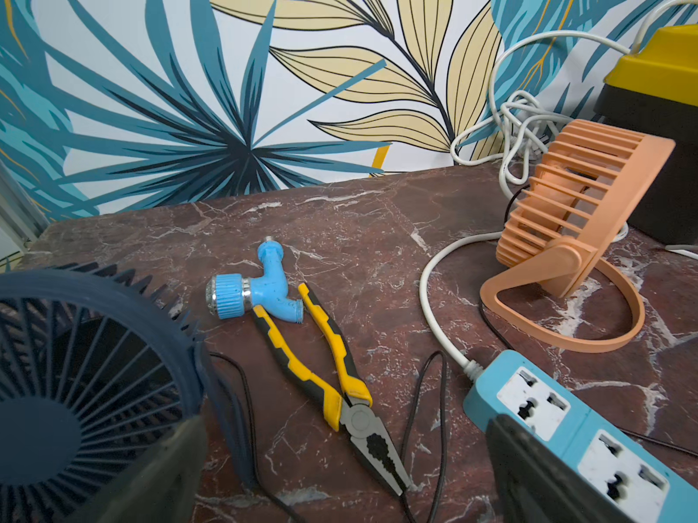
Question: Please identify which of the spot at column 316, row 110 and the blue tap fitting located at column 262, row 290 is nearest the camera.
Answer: Closer: the blue tap fitting located at column 262, row 290

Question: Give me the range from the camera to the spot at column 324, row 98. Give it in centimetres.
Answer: Its depth is about 41.5 centimetres.

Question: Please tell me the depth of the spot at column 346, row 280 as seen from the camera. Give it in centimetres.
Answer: 31.1 centimetres.

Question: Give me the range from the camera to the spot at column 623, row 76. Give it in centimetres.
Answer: It's about 33.0 centimetres away.

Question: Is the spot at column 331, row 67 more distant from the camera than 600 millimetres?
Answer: No.

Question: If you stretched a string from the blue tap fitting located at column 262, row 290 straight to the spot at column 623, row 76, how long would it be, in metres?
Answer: About 0.445 metres apart.

